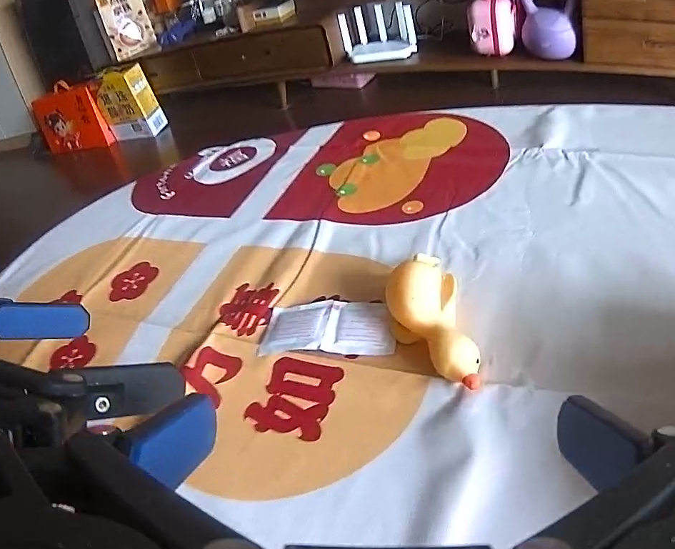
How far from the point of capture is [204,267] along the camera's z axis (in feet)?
1.505

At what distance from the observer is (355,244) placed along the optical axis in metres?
0.430

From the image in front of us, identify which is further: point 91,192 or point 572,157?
point 91,192

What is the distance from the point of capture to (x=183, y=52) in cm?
190.1

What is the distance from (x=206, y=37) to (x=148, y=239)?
62.97 inches

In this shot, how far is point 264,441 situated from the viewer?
30.8 centimetres

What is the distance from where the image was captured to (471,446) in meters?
0.268

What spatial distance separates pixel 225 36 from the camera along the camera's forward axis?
5.811 feet

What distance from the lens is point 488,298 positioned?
34.9cm

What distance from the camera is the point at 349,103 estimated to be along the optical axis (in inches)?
71.32

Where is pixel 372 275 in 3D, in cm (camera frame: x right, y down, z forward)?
(2.6, 0.1, 39.8)

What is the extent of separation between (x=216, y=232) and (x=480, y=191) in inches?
9.68

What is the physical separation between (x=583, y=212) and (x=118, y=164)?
1.960 meters

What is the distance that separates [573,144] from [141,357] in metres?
0.430

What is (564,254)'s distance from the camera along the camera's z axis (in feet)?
1.189

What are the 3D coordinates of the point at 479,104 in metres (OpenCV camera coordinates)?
(0.451, -0.553, 1.618)

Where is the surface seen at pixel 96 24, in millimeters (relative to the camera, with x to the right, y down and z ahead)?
(-1102, -1098, 2016)

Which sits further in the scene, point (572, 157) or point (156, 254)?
point (156, 254)

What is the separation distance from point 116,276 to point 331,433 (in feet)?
0.965

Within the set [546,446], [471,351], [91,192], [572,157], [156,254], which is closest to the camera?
[546,446]

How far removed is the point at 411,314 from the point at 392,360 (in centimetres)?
3.2

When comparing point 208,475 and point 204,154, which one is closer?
point 208,475

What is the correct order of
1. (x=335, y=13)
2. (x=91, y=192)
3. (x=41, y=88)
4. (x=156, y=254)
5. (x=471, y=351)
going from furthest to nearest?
(x=41, y=88) > (x=91, y=192) > (x=335, y=13) > (x=156, y=254) > (x=471, y=351)
